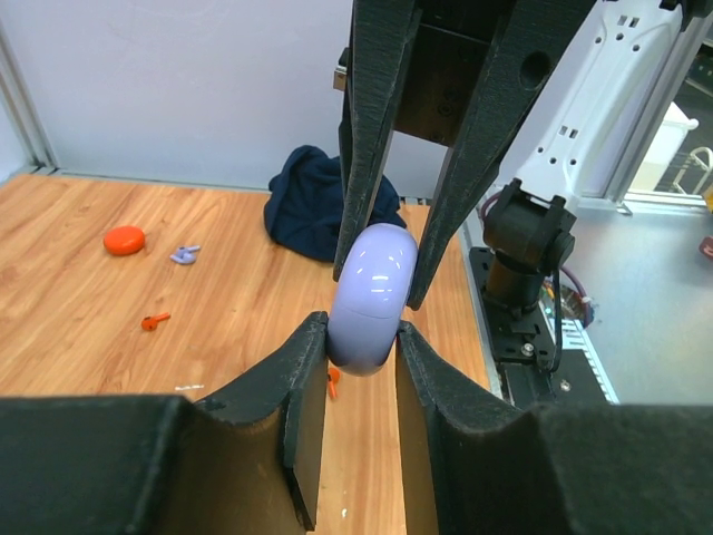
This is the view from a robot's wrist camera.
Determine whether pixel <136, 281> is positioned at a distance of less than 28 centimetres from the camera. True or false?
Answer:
False.
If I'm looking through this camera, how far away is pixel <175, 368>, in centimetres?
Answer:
About 43.0 centimetres from the camera.
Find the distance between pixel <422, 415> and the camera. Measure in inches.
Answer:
Roughly 3.1 inches from the viewpoint.
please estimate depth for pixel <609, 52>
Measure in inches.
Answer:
It's 15.5 inches away.
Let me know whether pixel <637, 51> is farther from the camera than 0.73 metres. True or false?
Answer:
False.
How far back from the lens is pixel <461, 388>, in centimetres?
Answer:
Around 8.6 centimetres.
